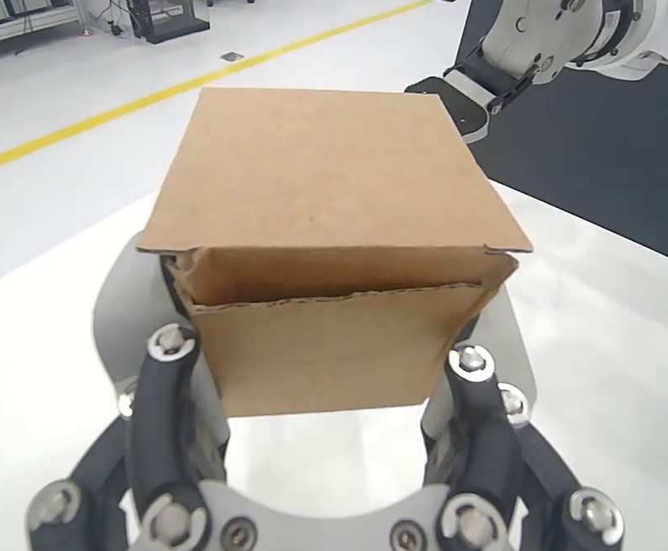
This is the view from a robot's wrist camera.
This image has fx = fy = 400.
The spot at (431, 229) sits 9.3 cm from the camera.
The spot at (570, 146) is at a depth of 94.8 cm.
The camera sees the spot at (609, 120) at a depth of 86.5 cm.
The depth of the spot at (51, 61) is 222.3 cm.
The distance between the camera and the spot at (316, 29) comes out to 279.2 cm.
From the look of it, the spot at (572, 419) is 32.3 cm from the camera.
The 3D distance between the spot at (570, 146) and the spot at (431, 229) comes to 105.9 cm.
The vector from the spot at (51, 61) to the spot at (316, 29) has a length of 175.0 cm.
